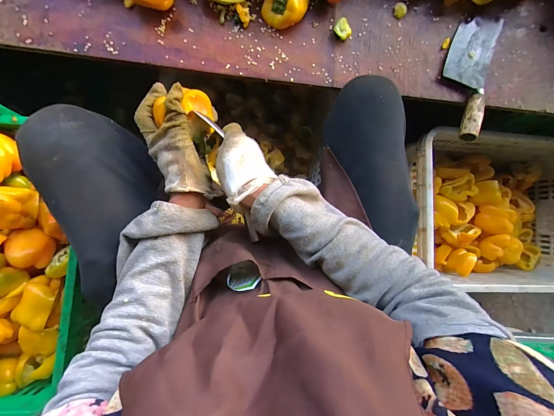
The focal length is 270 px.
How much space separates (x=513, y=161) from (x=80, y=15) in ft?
3.702

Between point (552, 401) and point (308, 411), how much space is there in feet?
0.494

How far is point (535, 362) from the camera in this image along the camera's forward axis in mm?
189

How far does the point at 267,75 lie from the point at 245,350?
0.442 metres

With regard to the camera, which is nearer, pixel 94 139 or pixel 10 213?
pixel 94 139

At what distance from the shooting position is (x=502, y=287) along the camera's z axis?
577mm

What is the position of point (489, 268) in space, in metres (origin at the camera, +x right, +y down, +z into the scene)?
(0.665, 0.189, 0.816)

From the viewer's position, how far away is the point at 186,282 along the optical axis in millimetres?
347

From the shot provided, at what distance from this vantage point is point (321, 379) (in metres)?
0.170

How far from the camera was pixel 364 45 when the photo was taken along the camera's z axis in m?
0.499

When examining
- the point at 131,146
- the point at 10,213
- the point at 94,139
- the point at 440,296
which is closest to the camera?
the point at 440,296

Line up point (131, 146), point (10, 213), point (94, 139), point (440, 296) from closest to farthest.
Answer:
point (440, 296) < point (94, 139) < point (131, 146) < point (10, 213)

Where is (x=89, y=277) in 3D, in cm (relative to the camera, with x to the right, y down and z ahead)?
(-24.2, 8.9, 34.9)

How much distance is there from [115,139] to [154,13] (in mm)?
256

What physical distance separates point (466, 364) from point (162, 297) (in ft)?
1.010

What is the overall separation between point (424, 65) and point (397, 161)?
0.257 m

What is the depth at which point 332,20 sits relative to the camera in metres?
0.492

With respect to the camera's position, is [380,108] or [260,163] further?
[380,108]

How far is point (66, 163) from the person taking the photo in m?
0.325

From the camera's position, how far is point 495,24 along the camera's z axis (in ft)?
1.732

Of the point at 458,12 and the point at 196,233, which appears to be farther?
the point at 458,12

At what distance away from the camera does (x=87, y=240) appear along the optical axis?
33.9 cm

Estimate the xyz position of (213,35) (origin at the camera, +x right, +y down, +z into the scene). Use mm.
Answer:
(-112, -307, 473)
